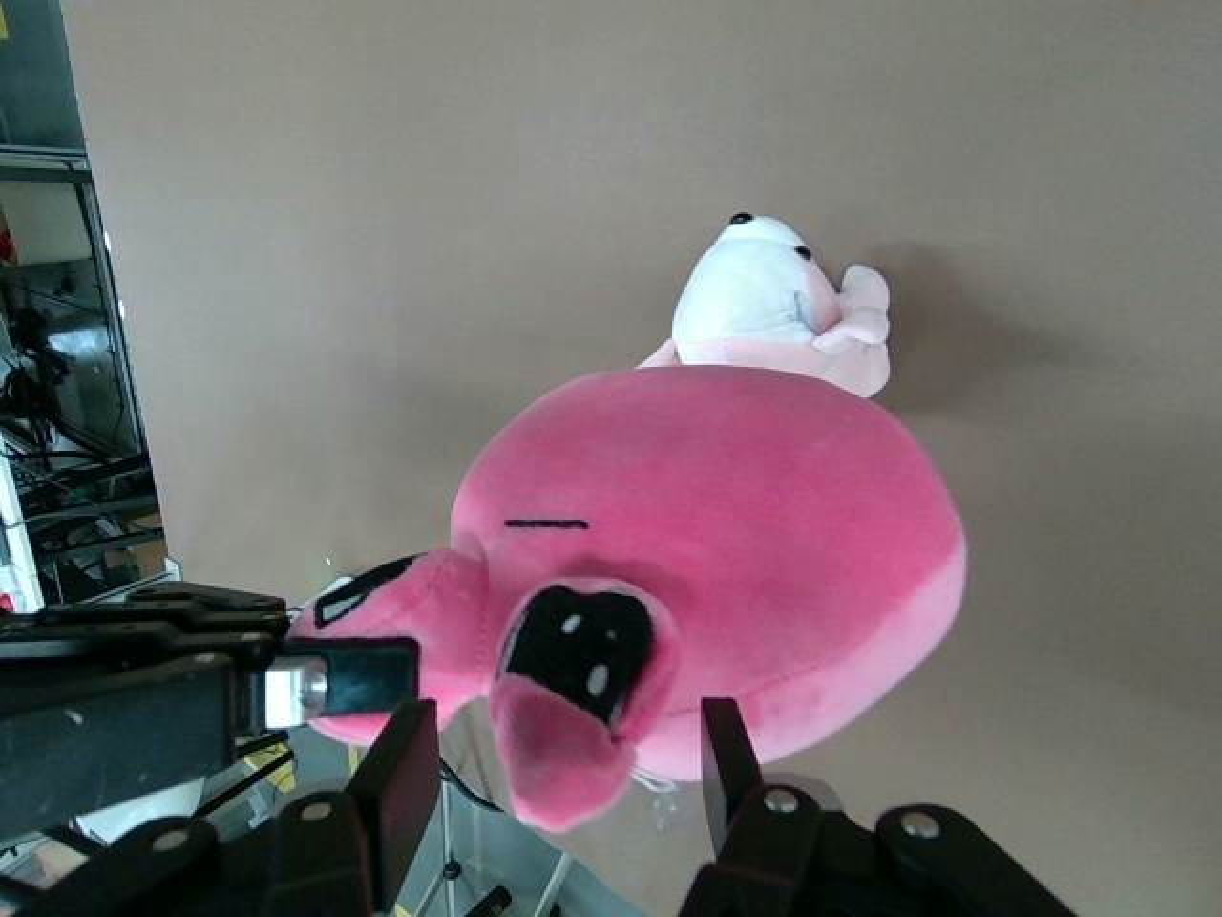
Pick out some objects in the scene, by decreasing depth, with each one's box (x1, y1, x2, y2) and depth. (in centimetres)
- white plush toy: [642, 214, 890, 397], 43.0 cm
- pink plush toy: [296, 367, 964, 831], 20.2 cm

